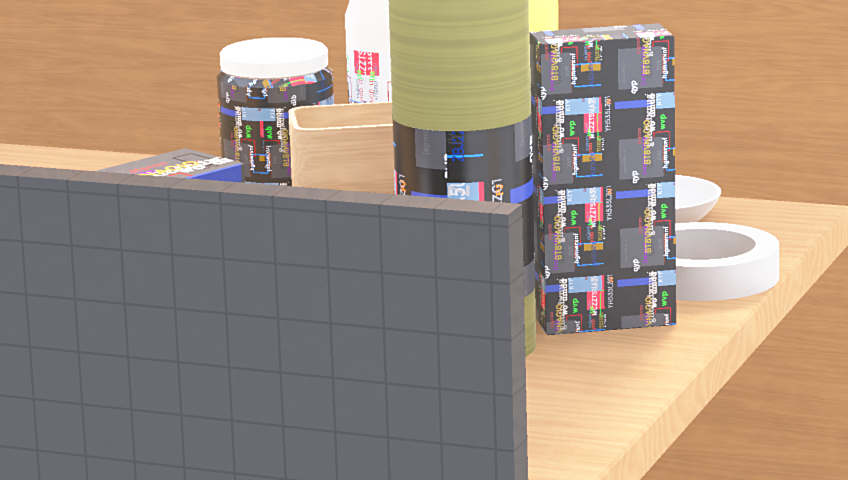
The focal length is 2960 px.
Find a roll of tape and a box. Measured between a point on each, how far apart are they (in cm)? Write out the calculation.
Roll of tape: pixel (724, 261), depth ≈ 199.7 cm
Box: pixel (603, 178), depth ≈ 190.9 cm
Gap in the image plane ≈ 10.2 cm
Depth gap = 199.7 − 190.9 = 8.8 cm
Straight-line distance = √(gap in the image plane² + depth gap²) = √(10.2² + 8.8²) = 13.5 cm
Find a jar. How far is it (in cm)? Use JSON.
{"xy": [267, 101], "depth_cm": 224.4}
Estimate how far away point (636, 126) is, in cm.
190.2
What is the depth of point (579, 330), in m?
1.935
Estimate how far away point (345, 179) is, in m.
2.132
